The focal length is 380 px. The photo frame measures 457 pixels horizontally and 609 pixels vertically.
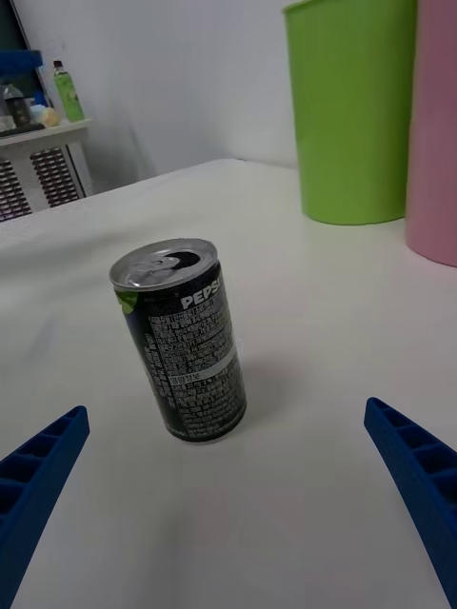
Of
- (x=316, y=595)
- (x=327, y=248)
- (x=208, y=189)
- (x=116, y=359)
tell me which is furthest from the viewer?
(x=208, y=189)

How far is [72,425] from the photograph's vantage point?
130 mm

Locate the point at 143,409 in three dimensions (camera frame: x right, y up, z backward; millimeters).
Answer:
(-52, -65, -239)

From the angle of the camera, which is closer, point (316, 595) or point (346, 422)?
point (316, 595)

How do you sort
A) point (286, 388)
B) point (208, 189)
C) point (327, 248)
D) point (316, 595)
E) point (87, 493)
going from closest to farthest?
point (316, 595) < point (87, 493) < point (286, 388) < point (327, 248) < point (208, 189)

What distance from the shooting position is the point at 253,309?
31.8 centimetres

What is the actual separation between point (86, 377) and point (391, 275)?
267 millimetres

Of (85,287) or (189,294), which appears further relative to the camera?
(85,287)

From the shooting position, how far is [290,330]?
11.23 inches

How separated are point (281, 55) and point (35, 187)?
1.113 metres

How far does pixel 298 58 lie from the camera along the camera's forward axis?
38.4cm

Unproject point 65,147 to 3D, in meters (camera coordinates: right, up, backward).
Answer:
(-0.611, 0.612, -1.422)

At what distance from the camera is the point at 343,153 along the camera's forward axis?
40.0cm

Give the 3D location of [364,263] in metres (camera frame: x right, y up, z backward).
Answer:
(0.132, 0.042, -0.355)

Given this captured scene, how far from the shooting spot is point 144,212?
63.2cm

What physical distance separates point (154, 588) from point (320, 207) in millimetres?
407

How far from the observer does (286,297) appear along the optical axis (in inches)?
12.83

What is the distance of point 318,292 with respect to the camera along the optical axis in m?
0.325

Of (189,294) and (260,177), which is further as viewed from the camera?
(260,177)

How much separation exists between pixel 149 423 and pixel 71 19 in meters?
1.882

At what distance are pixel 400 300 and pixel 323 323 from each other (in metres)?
0.067

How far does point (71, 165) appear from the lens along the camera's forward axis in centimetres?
147.0
